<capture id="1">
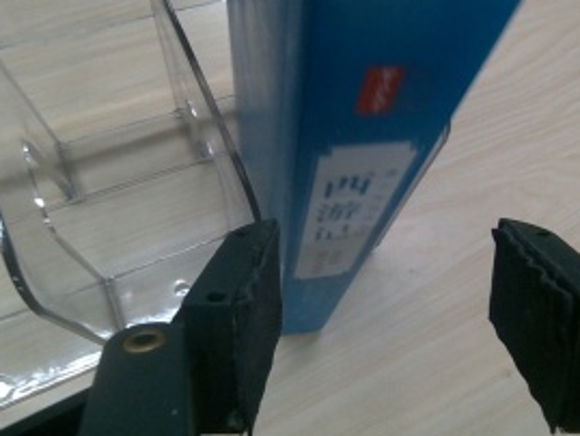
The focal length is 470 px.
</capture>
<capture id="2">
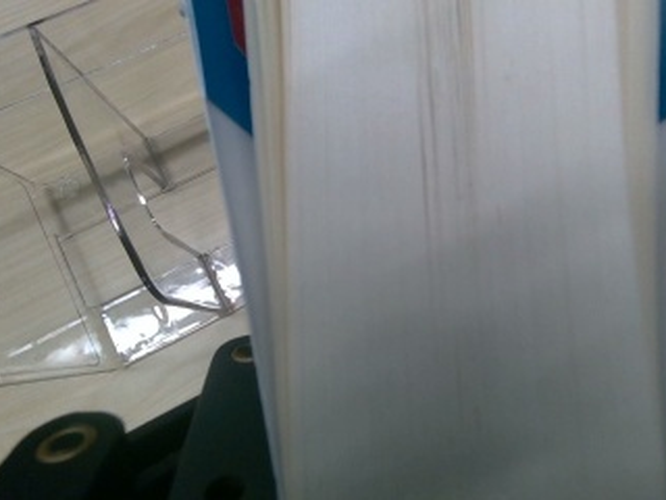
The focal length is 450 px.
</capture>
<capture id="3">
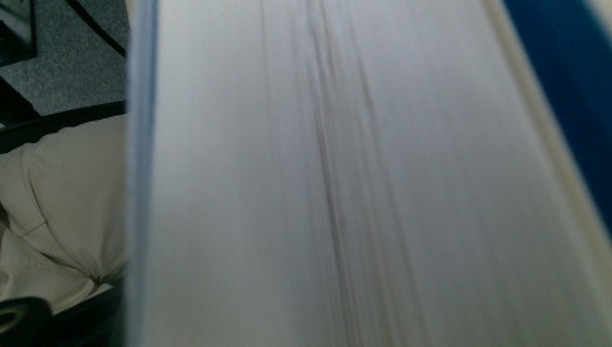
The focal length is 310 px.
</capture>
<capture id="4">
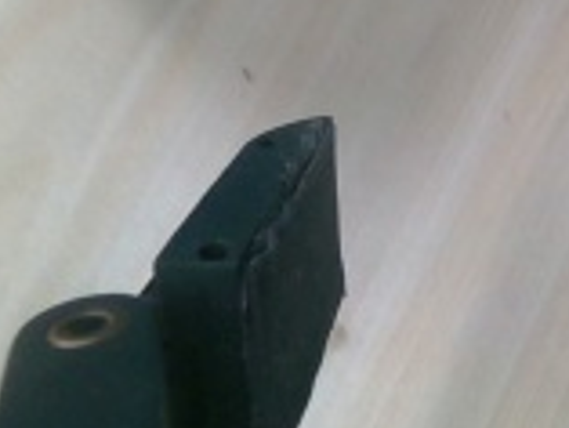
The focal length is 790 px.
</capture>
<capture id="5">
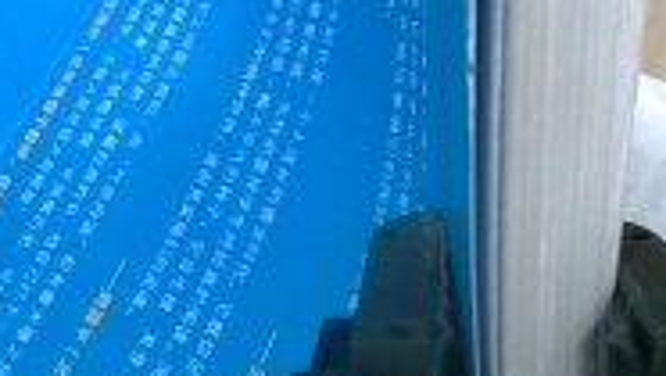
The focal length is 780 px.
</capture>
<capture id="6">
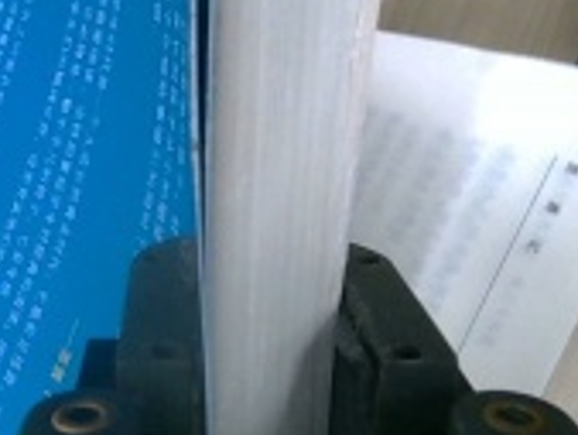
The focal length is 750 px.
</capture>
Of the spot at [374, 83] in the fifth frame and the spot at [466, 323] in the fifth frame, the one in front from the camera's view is the spot at [466, 323] in the fifth frame.
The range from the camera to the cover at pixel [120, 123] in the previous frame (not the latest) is 0.221 m.
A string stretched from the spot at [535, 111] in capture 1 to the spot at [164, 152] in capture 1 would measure 0.282 m.
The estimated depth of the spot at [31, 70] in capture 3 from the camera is 1.071 m.
